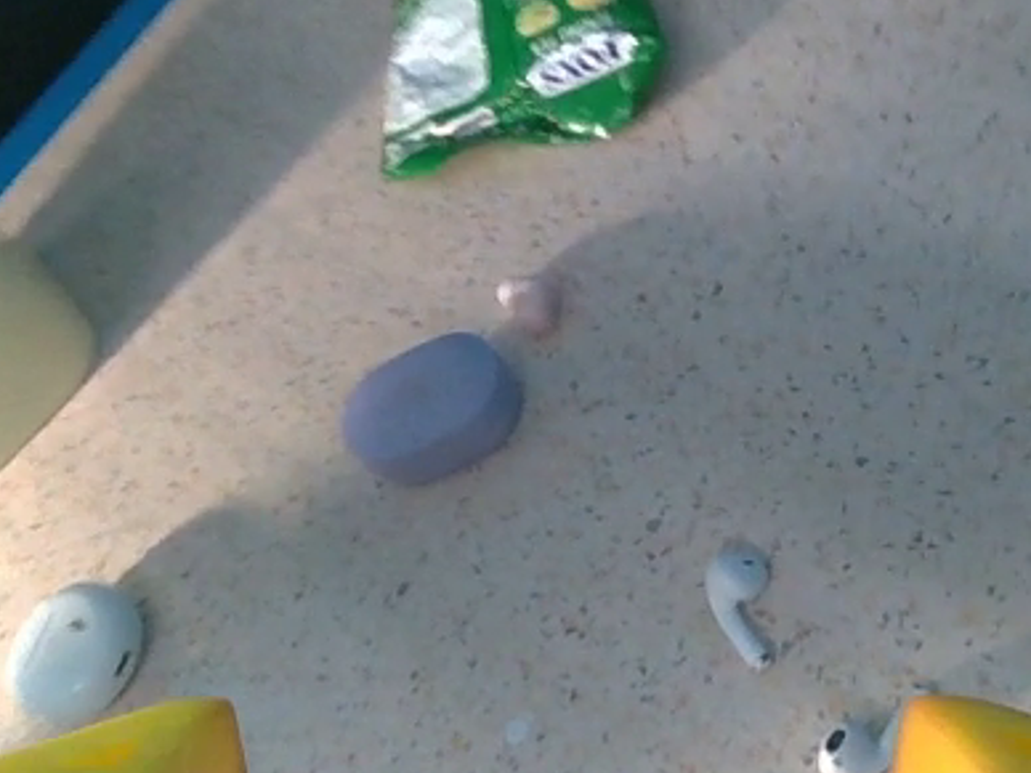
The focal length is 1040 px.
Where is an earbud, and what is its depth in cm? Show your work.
Pixel: (740, 575)
Edges: (735, 543), (742, 657)
Span in pixels = √((742 − 735)² + (657 − 543)²) = 114 px
Actual span ≈ 3.0 cm
Depth = focal length × actual span / span in pixels = 1040 × 3.0 / 114 = 27.4 cm
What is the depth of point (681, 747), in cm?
27.4
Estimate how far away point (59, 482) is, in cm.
43.4
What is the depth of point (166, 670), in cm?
35.8
